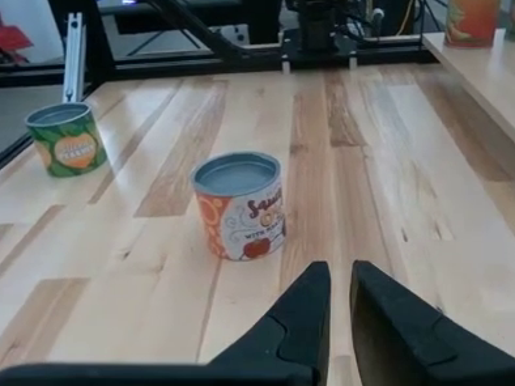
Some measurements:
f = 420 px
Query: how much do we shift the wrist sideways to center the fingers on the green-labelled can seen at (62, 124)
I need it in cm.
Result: Left by 26.0 cm
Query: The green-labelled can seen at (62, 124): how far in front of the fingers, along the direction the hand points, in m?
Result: 0.341 m
